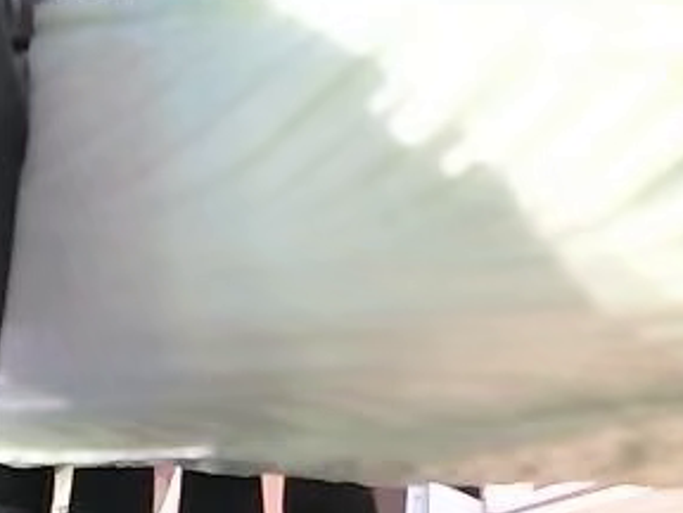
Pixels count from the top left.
Q: Find the real distance, not the image one, between the point at (112, 10) and the pale cabbage at (449, 229).
a) 5.0cm b) 2.6cm
A: a) 5.0cm
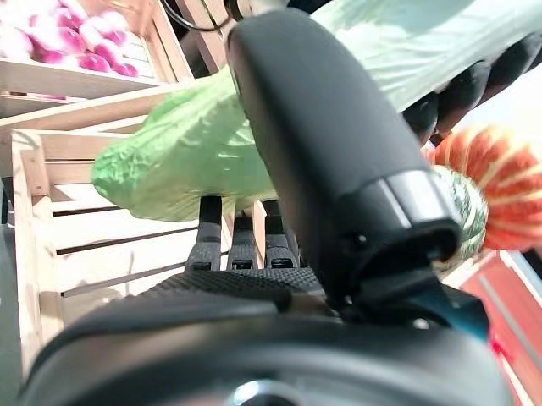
Q: Find the real distance, not the image one, between the point at (28, 318) and the point at (510, 328).
a) 78.0cm b) 171.5cm c) 35.5cm d) 377.0cm
A: a) 78.0cm
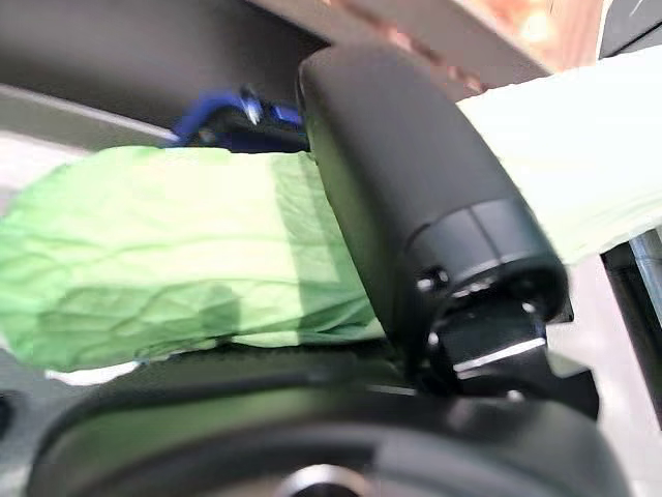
Q: Find the real distance, not the image one, between the point at (175, 274) and the green leaves at (176, 259). Report lengths in centimeters.
A: 0.4cm
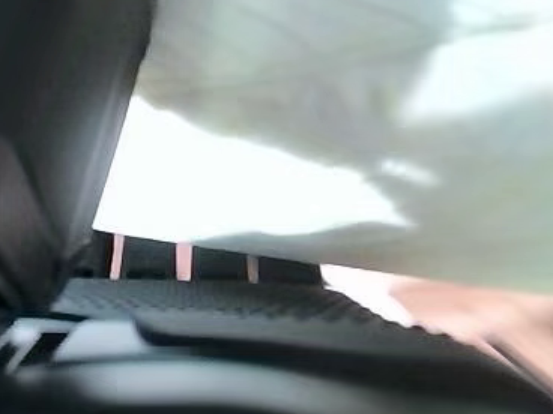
Q: Find the real distance, not the image one, between the pale cabbage at (407, 108) and the point at (350, 24). Report lengths in centimeters.
A: 1.9cm
